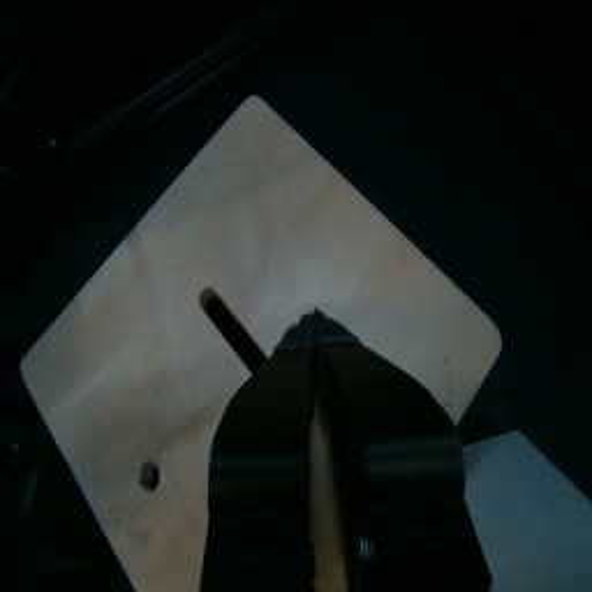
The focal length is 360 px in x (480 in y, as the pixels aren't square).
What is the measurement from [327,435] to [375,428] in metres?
0.05

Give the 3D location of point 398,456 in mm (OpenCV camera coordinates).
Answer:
(20, 24, 72)

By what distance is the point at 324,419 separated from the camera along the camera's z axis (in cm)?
12.3

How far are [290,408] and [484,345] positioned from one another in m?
0.08

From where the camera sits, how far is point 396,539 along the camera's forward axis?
0.226ft

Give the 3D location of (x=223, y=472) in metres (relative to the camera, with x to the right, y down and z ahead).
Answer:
(-0.015, 0.026, 0.071)

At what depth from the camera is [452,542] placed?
68mm

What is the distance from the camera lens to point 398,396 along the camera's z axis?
88mm

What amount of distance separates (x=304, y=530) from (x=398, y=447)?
0.074 feet

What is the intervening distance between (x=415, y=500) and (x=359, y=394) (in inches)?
0.93

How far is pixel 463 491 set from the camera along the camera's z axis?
0.07 metres

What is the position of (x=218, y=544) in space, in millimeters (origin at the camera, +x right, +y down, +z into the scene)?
(-15, 36, 68)

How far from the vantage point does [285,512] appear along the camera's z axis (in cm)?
7.1

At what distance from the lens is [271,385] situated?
0.09m

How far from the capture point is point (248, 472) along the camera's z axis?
2.79 inches

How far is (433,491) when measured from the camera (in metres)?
0.07
